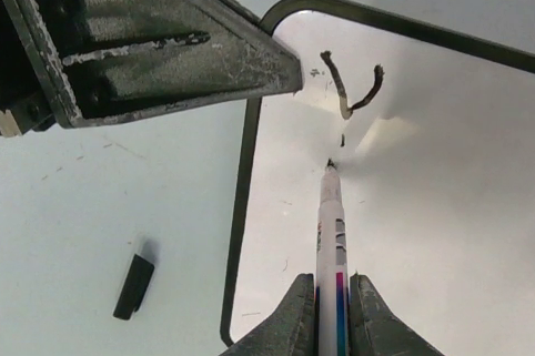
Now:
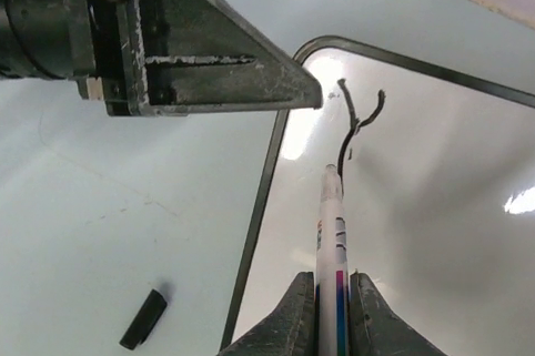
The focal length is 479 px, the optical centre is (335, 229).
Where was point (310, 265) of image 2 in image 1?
[309, 259]
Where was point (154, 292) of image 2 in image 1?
[137, 257]
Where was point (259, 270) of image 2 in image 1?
[247, 263]
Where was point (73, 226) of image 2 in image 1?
[29, 184]
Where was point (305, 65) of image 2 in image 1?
[278, 35]
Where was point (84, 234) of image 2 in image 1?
[44, 192]
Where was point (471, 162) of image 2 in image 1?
[495, 152]
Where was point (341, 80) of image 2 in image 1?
[325, 53]
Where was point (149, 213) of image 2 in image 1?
[111, 158]
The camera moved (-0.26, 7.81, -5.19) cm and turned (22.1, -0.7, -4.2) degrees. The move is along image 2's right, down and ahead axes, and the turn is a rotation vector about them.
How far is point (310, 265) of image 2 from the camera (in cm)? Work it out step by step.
Match in image 1: (309, 259)
Lens distortion: small
Corrected for the turn = (309, 259) rotated by (-22.1, 0.7, 4.2) degrees = (303, 457)
Disparity in y = 457 - 265 = 192 px
Pixels from centre = 457 - 229 = 228 px
Depth = (focal length * move down - pixels from centre * move ahead) / disparity = (479 * 7.81 - 228 * (-5.19)) / 192 = (3740.99 - (-1183.32)) / 192 = 4924.31 / 192 = 25.6 cm
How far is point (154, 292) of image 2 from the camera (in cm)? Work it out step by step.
Match in image 1: (137, 257)
Lens distortion: small
Corrected for the turn = (137, 257) rotated by (-22.1, 0.7, 4.2) degrees = (116, 439)
Disparity in y = 439 - 292 = 147 px
Pixels from centre = 439 - 229 = 210 px
Depth = (focal length * move down - pixels from centre * move ahead) / disparity = (479 * 7.81 - 210 * (-5.19)) / 147 = (3740.99 - (-1089.9)) / 147 = 4830.89 / 147 = 32.9 cm
